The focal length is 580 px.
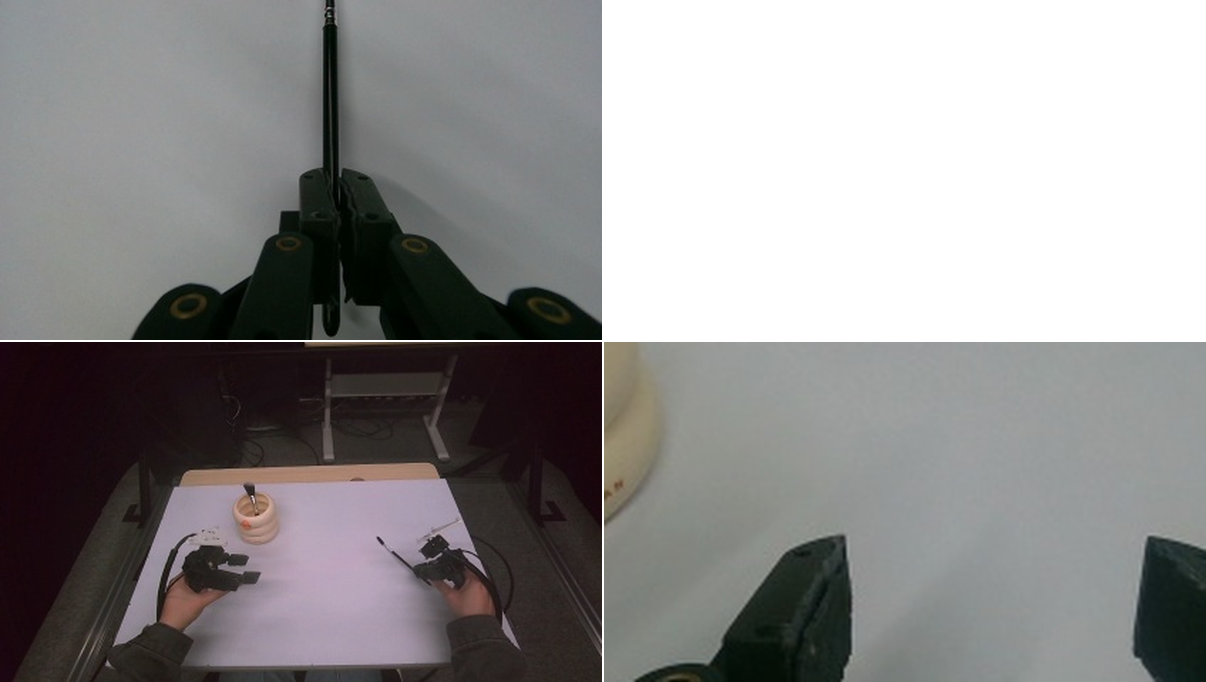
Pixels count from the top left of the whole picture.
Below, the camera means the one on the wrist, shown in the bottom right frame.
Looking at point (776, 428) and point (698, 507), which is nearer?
point (698, 507)

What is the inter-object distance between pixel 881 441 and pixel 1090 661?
0.393 ft

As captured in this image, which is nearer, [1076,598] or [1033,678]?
[1033,678]

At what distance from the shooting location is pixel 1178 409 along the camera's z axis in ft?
0.930

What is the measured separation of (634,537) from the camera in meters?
0.203

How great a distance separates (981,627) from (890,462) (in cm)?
7.8

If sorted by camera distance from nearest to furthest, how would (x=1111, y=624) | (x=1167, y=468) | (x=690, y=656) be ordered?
(x=690, y=656)
(x=1111, y=624)
(x=1167, y=468)

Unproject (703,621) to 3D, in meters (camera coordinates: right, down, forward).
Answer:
(-0.064, 0.036, 0.189)

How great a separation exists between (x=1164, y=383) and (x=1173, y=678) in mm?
247

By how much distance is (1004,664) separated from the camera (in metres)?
0.195

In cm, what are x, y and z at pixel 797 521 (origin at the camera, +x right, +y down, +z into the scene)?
(-3.9, 0.4, 21.6)

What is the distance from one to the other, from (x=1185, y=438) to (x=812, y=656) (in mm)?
251

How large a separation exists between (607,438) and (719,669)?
5.32 inches

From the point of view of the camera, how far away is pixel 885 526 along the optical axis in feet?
0.721

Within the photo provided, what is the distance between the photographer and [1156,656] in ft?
0.295

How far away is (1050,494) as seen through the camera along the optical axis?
24.0cm

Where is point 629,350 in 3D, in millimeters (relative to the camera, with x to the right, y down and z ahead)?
(-81, -47, 179)

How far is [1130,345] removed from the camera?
1.003 feet

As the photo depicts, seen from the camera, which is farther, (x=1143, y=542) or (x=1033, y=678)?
(x=1143, y=542)

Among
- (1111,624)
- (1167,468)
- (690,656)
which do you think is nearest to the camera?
(690,656)

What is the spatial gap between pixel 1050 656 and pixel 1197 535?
0.094 meters

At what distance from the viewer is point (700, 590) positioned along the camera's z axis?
0.195 meters

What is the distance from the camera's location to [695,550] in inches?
7.99
